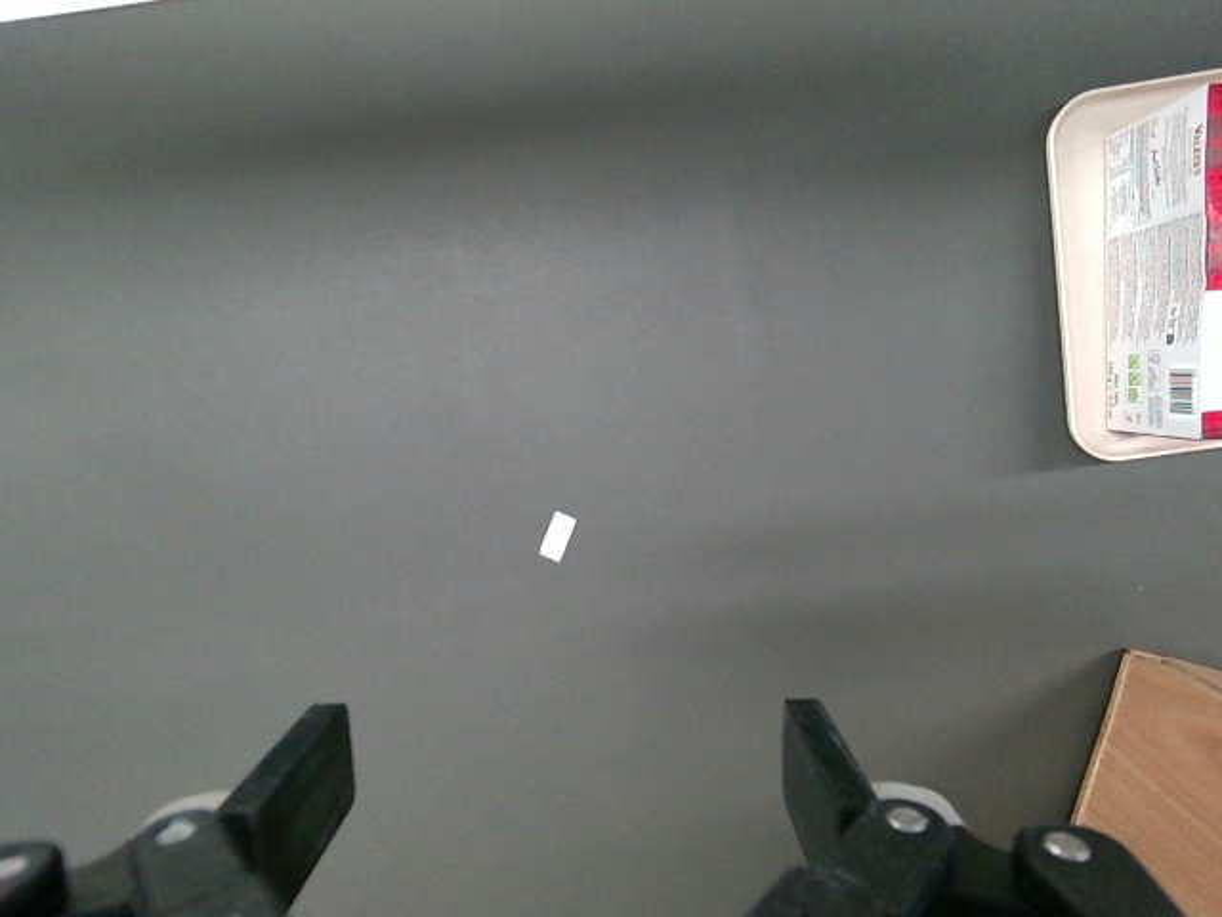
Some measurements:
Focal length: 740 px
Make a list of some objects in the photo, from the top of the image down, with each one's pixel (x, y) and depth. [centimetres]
white plastic tray: [1079, 130]; 51.9 cm
white red product box: [1163, 201]; 46.5 cm
small white paper piece: [560, 530]; 57.6 cm

